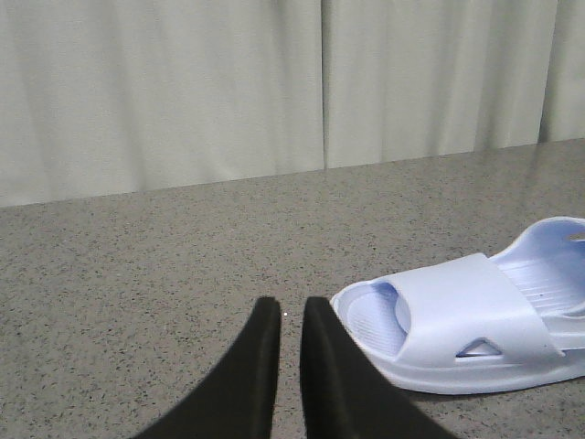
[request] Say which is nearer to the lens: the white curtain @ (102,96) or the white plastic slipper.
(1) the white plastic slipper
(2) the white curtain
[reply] 1
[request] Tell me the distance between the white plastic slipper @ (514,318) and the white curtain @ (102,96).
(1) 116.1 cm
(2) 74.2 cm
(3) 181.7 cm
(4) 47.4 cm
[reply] 4
